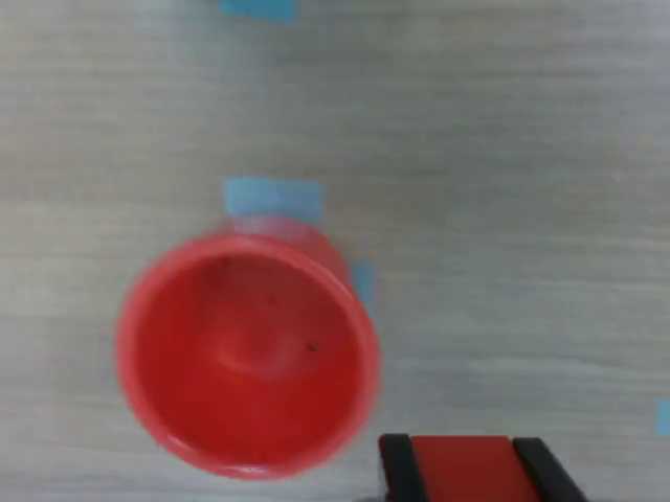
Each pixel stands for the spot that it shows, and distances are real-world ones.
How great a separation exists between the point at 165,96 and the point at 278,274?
92mm

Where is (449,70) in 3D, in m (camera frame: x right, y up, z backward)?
(0.049, 0.077, -0.271)

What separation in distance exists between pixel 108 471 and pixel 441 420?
0.173 m

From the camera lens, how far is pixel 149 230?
29.6 centimetres

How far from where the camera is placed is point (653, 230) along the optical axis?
0.288 meters

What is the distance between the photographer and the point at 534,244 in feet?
0.957

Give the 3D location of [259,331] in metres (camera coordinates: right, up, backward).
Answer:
(-0.035, -0.037, -0.300)

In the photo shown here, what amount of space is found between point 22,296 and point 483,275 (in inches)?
8.58

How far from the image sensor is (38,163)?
28.9 cm

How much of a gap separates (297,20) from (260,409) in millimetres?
167

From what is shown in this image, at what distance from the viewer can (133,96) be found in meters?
0.279

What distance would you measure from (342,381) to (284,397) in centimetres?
3.8

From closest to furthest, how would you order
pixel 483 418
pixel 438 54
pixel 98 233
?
1. pixel 438 54
2. pixel 98 233
3. pixel 483 418

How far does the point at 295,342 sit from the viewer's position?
0.301 m

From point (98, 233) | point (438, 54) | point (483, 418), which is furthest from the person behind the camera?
point (483, 418)

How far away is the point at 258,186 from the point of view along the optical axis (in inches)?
11.35

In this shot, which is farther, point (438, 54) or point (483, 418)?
point (483, 418)

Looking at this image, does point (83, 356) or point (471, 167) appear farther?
point (83, 356)

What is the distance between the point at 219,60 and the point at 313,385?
0.148 m

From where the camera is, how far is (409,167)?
0.283m

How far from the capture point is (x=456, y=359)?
30.9cm

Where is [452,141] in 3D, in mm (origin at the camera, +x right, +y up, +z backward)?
(52, 49, -279)

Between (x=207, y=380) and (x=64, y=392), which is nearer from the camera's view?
(x=207, y=380)
